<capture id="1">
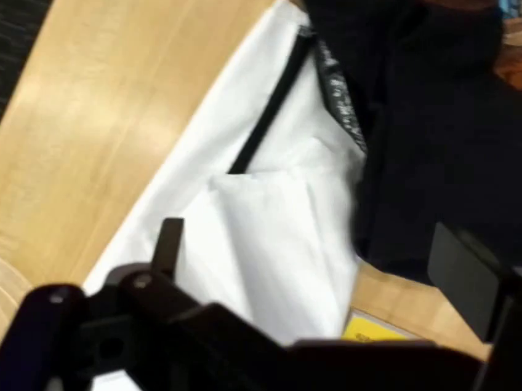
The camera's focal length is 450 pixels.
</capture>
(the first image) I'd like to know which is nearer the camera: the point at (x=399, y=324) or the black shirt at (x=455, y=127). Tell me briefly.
The black shirt at (x=455, y=127) sits closer.
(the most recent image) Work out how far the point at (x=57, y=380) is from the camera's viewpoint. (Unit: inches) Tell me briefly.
3 in or so.
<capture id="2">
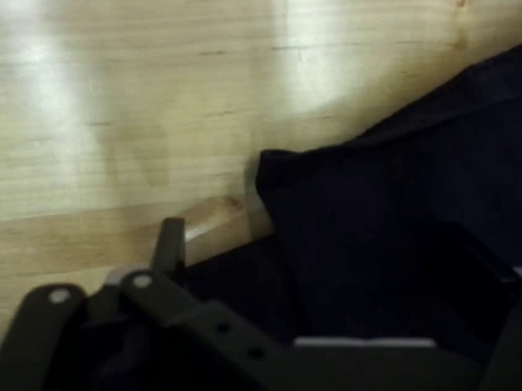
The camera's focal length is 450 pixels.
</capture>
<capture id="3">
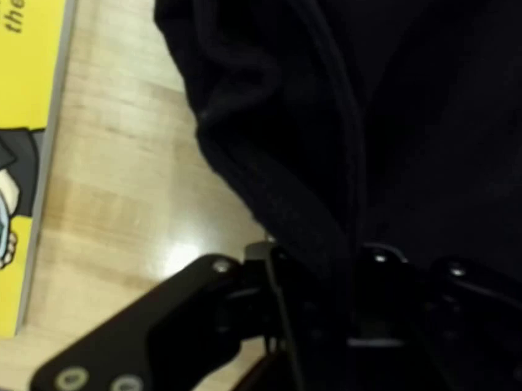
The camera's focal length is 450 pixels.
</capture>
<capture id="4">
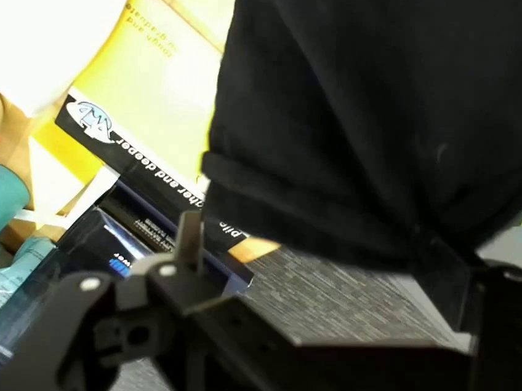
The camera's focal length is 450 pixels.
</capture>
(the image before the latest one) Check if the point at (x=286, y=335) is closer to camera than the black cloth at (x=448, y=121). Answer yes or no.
yes
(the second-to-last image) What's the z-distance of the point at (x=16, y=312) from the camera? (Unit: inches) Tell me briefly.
The camera is 8 in from the point at (x=16, y=312).
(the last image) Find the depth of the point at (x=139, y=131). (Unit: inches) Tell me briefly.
Its depth is about 17 in.
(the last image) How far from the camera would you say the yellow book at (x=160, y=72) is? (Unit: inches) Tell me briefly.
The camera is 15 in from the yellow book at (x=160, y=72).
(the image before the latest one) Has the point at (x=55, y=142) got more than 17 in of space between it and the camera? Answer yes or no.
no
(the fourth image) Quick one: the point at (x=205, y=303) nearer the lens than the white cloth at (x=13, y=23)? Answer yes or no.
yes
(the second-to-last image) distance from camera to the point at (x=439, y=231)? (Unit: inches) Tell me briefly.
I'd say 9 in.
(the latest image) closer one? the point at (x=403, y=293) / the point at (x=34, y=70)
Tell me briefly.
Closer: the point at (x=34, y=70)
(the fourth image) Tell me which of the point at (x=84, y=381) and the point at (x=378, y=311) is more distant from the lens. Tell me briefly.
The point at (x=378, y=311), it's more distant.
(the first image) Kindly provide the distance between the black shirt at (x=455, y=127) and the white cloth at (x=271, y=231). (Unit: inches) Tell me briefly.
The distance is about 6 in.
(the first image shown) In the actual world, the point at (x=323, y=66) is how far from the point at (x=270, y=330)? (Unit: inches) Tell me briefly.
Looks like 8 in.
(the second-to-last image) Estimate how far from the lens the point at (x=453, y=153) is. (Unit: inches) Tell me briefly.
About 8 in.
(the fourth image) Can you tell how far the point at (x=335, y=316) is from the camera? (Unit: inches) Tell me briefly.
Maybe 88 in.
